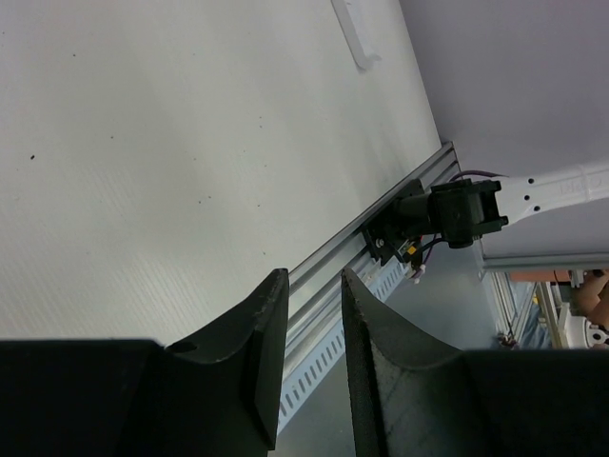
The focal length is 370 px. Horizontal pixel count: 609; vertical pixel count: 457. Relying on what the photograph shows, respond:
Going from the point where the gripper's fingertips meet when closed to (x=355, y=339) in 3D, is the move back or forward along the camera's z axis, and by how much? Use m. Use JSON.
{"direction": "back", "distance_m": 0.060}

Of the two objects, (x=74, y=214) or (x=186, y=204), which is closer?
(x=74, y=214)

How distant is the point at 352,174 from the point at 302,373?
0.270 metres

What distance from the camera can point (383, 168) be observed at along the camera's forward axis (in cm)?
58.8

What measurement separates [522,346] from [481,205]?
73.0cm

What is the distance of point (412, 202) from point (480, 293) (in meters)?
0.409

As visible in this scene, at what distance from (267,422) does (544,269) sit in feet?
2.870

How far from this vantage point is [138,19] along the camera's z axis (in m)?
0.313

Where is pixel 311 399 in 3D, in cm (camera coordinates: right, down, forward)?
(0.3, 19.2, 41.7)

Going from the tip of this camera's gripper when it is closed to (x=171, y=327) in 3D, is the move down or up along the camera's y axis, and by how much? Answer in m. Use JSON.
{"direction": "down", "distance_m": 0.063}

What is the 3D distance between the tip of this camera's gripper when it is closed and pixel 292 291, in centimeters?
27.2

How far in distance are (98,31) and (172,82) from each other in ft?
0.213

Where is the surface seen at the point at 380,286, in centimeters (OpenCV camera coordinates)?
(10.3, 8.3, 54.0)

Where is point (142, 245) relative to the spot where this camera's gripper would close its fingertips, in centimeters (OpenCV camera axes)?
(-13.5, -0.6, 14.8)

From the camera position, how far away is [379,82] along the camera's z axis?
0.603m

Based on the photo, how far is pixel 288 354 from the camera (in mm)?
399

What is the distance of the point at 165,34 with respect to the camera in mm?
330

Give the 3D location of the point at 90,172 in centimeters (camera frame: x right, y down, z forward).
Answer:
(-16.2, -4.2, 27.4)

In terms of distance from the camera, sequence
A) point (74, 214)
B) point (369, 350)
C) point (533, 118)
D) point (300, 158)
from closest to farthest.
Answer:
point (369, 350) < point (74, 214) < point (300, 158) < point (533, 118)

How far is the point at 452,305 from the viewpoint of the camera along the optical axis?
717mm

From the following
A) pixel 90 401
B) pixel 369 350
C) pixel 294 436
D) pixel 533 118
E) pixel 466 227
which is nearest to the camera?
pixel 90 401

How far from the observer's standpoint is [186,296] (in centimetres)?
32.1

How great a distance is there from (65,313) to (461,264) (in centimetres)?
70.7

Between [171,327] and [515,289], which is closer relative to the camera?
[171,327]

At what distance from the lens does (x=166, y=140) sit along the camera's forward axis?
0.322 metres

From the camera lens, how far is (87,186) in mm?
272

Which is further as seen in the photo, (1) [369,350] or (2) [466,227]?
(2) [466,227]
